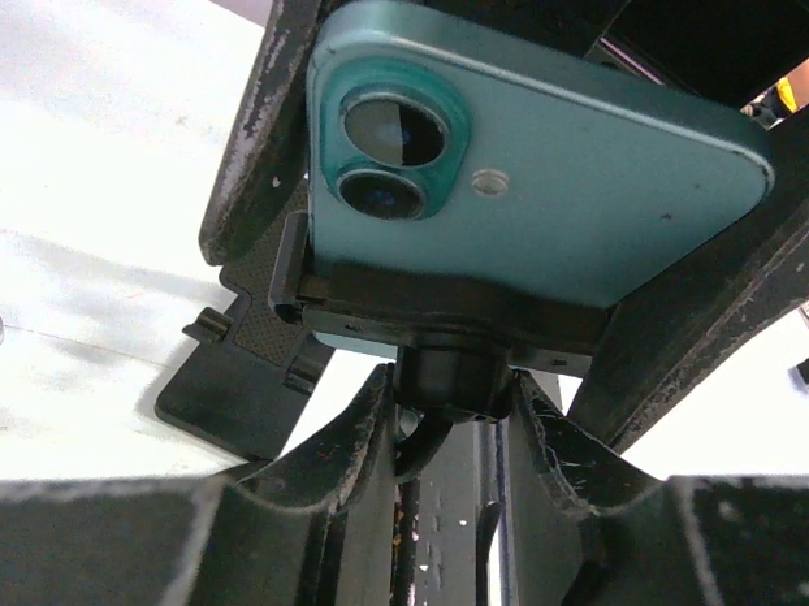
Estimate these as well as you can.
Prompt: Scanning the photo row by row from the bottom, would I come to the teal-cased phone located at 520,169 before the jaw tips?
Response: no

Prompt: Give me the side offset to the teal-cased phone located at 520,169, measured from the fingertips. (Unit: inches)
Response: right 0.4 inches

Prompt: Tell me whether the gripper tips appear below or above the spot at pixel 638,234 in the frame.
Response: below

